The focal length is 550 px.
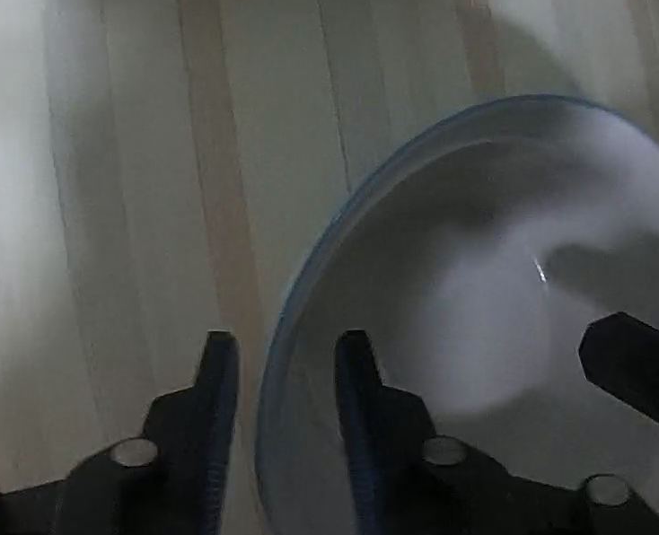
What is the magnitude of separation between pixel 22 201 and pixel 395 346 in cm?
11.0

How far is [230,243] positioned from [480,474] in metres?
0.098

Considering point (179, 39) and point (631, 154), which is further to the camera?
point (179, 39)

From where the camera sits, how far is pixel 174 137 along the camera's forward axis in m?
0.143

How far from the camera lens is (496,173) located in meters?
0.135

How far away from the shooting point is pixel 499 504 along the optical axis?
6.8 cm

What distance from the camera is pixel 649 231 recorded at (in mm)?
124

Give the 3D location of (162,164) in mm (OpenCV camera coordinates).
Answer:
(-45, -28, 143)

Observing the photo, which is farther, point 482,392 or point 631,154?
point 482,392

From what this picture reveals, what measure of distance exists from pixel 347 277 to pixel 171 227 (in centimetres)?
5.0

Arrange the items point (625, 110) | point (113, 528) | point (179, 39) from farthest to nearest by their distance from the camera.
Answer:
point (625, 110) > point (179, 39) > point (113, 528)

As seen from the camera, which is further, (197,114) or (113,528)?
(197,114)

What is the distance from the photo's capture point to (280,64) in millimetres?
148

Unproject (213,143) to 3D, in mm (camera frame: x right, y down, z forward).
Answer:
(-32, -34, 146)

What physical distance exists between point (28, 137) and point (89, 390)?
0.240 feet

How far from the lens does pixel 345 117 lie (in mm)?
155

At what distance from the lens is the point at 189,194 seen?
0.146 meters

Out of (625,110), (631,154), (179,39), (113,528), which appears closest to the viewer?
(113,528)

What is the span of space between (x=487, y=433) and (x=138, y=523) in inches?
4.61

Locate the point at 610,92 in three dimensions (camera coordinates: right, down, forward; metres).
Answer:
(0.107, -0.062, 0.181)

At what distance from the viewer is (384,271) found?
0.143 meters

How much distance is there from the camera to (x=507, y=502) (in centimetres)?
6.8
